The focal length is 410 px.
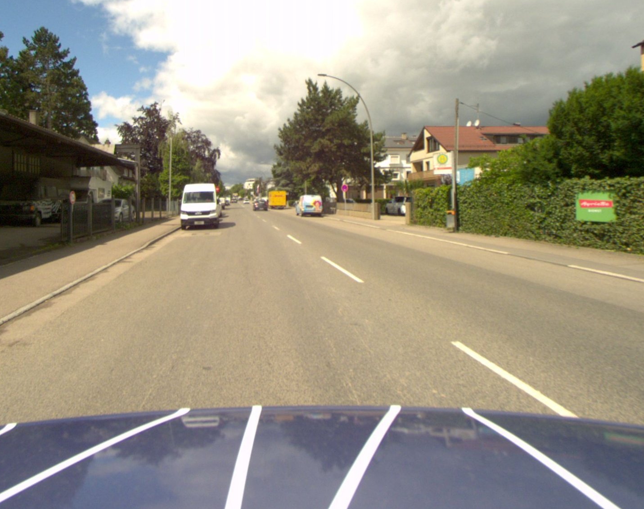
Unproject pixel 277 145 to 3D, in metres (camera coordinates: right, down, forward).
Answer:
(-4.61, -10.65, 38.96)

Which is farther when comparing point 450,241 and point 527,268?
point 450,241

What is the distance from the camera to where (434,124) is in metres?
51.5

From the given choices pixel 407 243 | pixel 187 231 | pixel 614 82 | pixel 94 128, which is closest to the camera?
pixel 614 82

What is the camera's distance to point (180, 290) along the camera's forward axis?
7562 millimetres

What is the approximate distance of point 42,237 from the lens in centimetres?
1379

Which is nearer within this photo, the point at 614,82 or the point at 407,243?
the point at 614,82

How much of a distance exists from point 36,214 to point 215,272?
13538 millimetres

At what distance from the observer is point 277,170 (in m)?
72.5

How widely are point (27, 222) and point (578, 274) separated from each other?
20.5 metres

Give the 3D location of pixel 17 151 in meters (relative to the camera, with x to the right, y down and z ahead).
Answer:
(-16.50, -5.41, 19.31)

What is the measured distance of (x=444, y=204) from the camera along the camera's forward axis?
19539 millimetres

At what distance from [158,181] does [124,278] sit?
44668 mm

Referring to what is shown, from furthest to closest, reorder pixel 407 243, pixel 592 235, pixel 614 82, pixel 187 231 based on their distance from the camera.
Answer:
pixel 187 231
pixel 407 243
pixel 592 235
pixel 614 82

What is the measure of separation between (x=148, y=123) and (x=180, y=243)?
4865cm

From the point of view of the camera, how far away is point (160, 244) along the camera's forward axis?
1526cm

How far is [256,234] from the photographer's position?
1839 cm

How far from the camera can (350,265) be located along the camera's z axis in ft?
31.9

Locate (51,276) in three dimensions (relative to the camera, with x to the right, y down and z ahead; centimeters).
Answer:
(-602, 52, 834)

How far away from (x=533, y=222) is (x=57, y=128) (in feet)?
166

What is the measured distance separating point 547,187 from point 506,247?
2.27 meters

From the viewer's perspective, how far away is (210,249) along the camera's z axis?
13.3m

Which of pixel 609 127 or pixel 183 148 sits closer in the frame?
pixel 609 127
